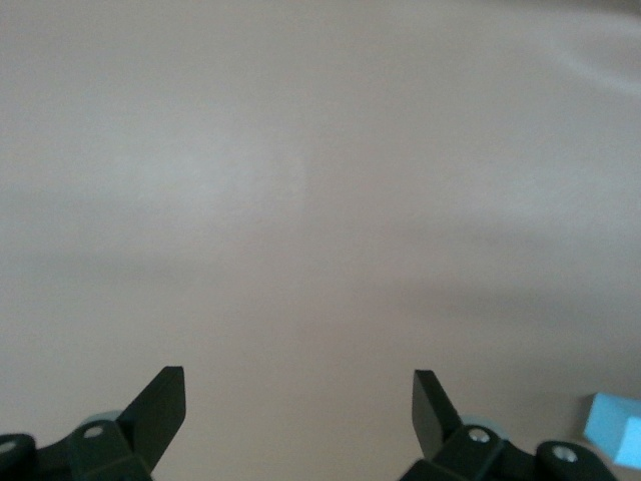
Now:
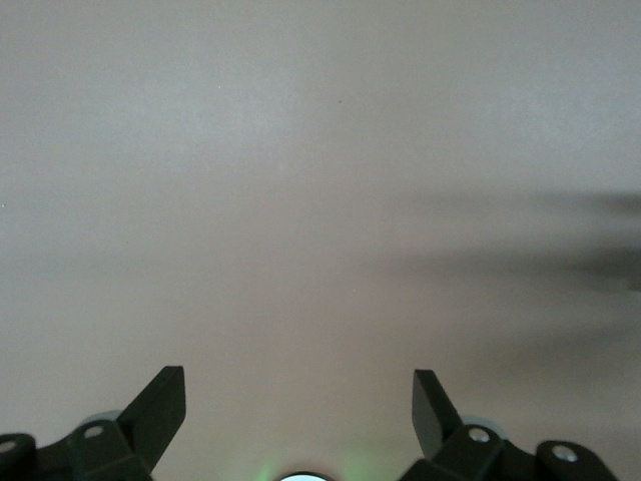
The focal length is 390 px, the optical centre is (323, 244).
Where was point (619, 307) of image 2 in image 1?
hidden
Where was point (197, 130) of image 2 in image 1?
[114, 237]
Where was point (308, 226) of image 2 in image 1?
[219, 343]
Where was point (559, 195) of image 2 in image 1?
[480, 334]
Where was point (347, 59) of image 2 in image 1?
[266, 182]
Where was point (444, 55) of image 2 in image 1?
[363, 186]
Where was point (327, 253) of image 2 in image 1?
[236, 372]
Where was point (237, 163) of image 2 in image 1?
[151, 273]
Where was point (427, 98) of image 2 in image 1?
[345, 226]
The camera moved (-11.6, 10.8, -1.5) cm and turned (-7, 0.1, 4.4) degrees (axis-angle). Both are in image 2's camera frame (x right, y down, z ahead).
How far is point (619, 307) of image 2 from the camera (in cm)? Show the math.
In image 1: hidden, so can't triangulate
Estimated depth: about 56.7 cm
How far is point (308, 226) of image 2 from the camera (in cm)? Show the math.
In image 1: (219, 343)
Lens distortion: small
With the camera's turn undone = (219, 343) rotated by (7, -0.1, -4.4) degrees = (227, 301)
Disparity in x = 227 - 308 = -81 px
Pixels from centre = 227 - 323 = -96 px
Depth = (focal length * move right - pixels from centre * move ahead) / disparity = (390 * (-11.6) - (-96) * (-1.5)) / (-81) = (-4524 - 144) / (-81) = -4668 / (-81) = 57.6 cm
